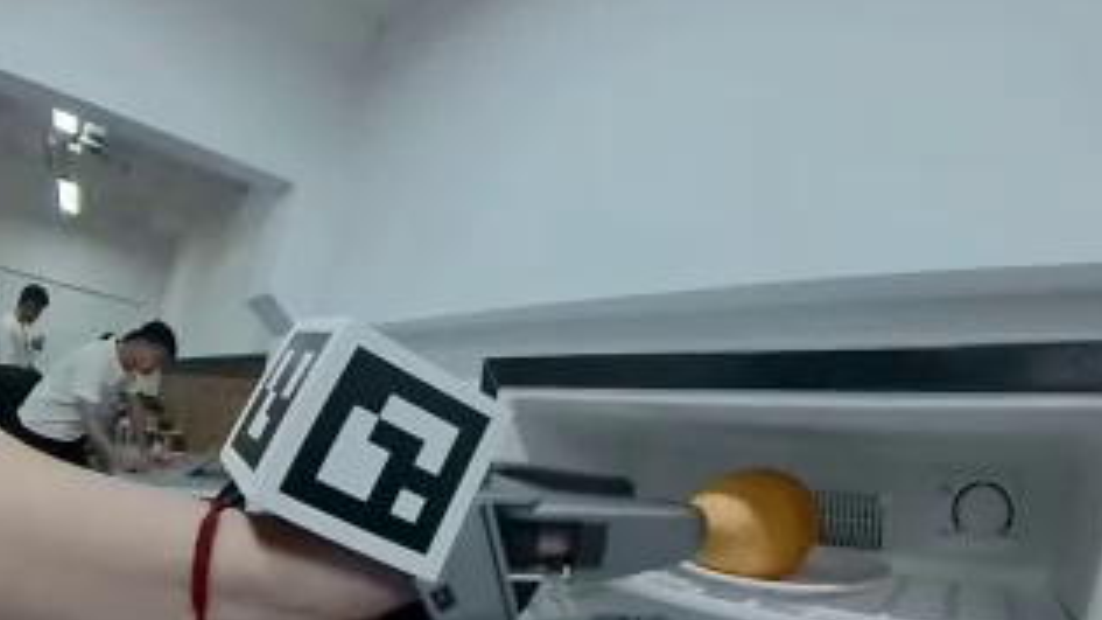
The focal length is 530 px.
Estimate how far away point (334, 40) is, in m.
2.609
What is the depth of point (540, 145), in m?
1.553
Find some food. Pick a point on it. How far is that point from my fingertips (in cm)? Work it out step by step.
Where the fingertips would meet: at (583, 613), depth ≈ 10.7 cm
Food: at (760, 520), depth ≈ 29.6 cm
Ahead = object depth - fingertip depth = 29.6 - 10.7 = 18.9 cm
Right of the fingertips ≈ 9.2 cm
Down from the fingertips ≈ 3.8 cm
Distance = √(ahead² + right² + down²) = √(18.9² + 9.2² + 3.8²) = 21.4 cm
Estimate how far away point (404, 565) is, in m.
0.156
